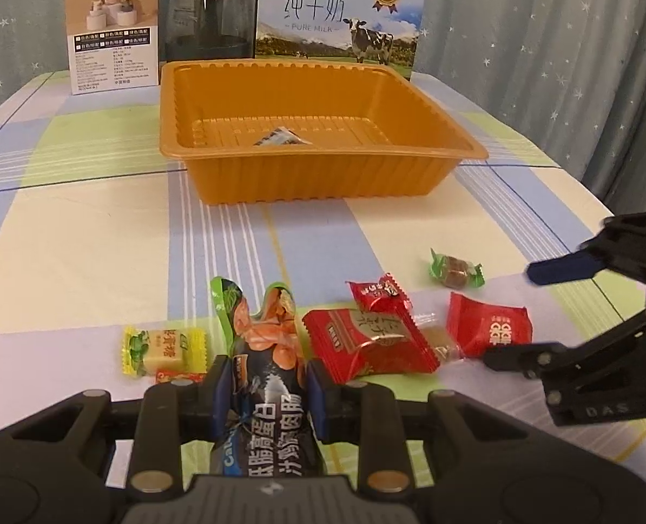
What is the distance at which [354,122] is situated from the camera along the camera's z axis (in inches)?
18.19

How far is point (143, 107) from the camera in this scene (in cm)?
44.1

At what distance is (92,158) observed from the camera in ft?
1.11

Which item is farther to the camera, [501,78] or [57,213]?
[501,78]

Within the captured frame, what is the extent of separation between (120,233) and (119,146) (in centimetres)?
14.5

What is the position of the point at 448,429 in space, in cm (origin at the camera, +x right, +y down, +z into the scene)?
(2.8, 3.6, 8.0)

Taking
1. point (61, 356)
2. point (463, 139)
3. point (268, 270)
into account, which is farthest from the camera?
point (463, 139)

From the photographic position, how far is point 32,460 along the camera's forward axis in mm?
52

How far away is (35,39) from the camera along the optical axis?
1.787 ft

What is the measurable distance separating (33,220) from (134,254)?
0.11 metres

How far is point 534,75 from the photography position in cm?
98.4

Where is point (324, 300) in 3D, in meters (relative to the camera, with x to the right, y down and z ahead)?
(0.001, 0.024, 0.255)

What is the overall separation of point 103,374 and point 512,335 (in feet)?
0.77

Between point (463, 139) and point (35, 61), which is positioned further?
point (35, 61)

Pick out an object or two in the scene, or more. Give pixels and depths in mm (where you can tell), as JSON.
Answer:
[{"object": "ribbed orange plastic tray", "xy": [309, 143]}, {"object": "long dark-and-green snack pouch", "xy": [263, 359], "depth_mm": 142}]

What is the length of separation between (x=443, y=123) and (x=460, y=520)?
0.38 metres

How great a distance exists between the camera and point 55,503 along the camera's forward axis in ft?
0.14

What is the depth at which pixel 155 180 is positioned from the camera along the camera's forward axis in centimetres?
32.4
